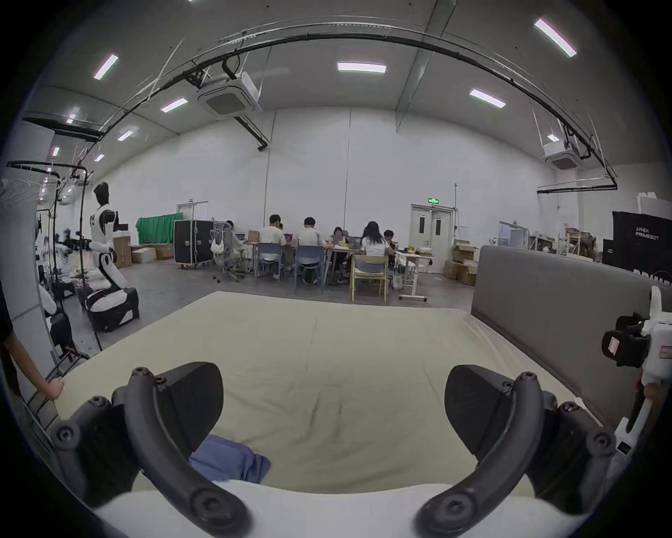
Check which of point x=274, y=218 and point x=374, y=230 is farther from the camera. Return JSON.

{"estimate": "point x=274, y=218"}

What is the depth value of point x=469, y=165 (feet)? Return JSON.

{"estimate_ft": 17.7}

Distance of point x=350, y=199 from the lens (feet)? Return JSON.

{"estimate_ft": 19.2}

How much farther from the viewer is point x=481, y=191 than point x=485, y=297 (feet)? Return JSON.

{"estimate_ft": 14.5}

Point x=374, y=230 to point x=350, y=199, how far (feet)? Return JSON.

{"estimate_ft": 10.4}

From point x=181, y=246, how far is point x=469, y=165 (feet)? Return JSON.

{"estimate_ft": 30.9}

